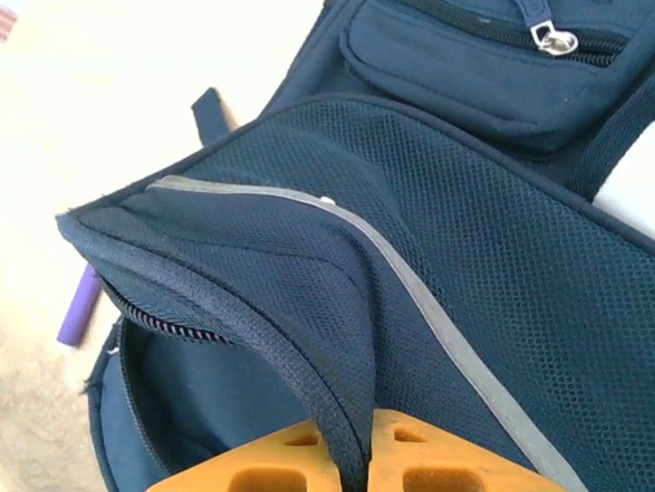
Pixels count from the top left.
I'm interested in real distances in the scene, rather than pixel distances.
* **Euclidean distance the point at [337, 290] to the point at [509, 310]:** 0.067 m.
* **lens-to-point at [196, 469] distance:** 0.072 m.
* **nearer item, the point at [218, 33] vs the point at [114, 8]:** The point at [218, 33].
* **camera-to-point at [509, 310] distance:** 0.146 m.
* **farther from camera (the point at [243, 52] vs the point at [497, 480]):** The point at [243, 52].
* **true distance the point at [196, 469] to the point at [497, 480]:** 0.041 m.
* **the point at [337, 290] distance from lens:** 0.105 m.
